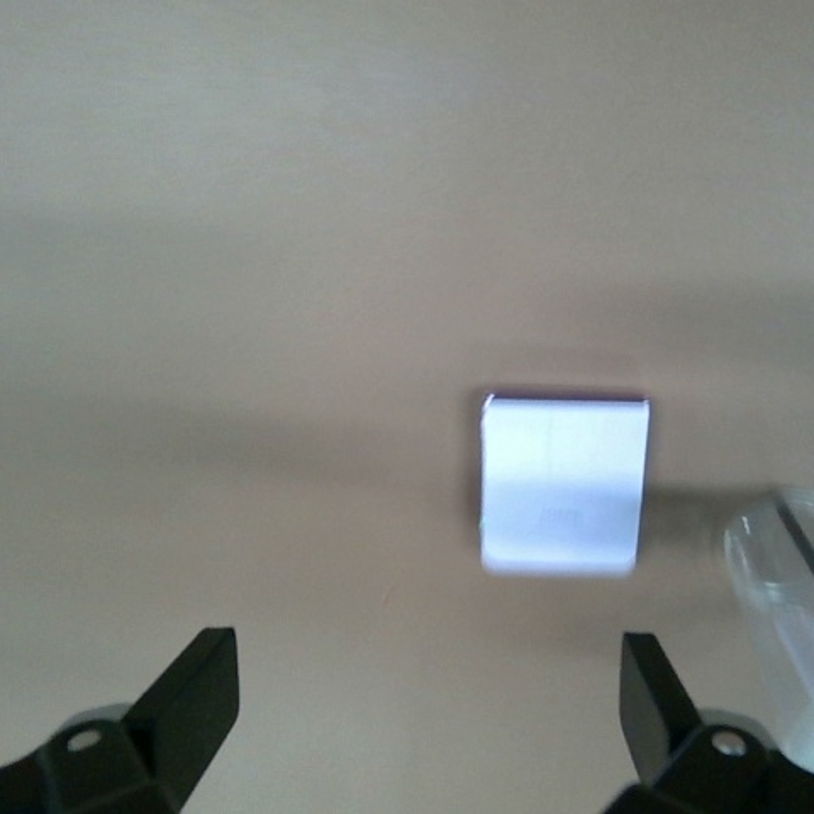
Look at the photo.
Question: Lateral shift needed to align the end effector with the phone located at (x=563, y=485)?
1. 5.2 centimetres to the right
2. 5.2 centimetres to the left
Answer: 1. 5.2 centimetres to the right

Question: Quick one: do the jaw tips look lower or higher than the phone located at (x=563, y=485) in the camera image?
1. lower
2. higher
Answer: 1. lower

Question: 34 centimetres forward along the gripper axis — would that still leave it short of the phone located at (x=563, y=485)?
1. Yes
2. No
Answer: 2. No

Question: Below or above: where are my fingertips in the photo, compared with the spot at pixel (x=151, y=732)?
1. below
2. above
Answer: 2. above

